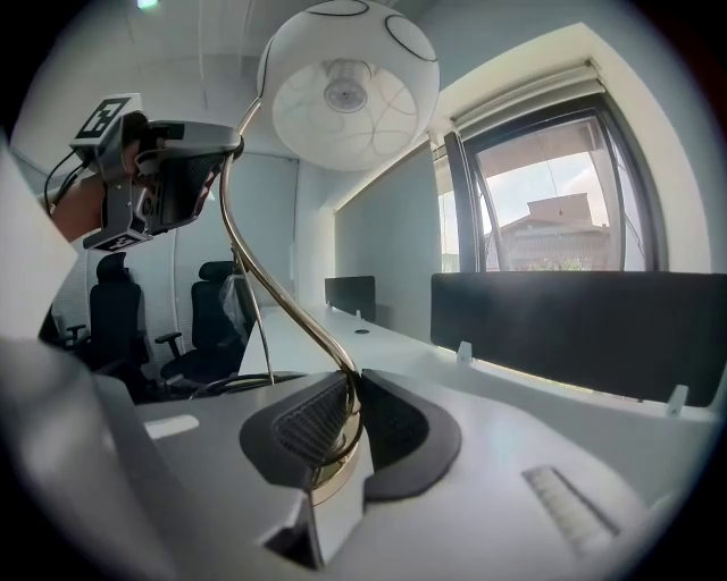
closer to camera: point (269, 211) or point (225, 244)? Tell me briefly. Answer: Point (225, 244) is closest.
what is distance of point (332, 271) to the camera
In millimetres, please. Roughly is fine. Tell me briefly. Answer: Estimated at 1770 mm.
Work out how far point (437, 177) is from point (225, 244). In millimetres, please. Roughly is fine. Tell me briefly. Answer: That's roughly 1711 mm.
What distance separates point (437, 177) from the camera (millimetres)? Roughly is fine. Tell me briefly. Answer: It's 698 mm away.
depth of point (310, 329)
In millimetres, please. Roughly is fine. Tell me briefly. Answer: Approximately 97 mm.
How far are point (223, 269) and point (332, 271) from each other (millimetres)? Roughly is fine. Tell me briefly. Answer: They're about 1012 mm apart.
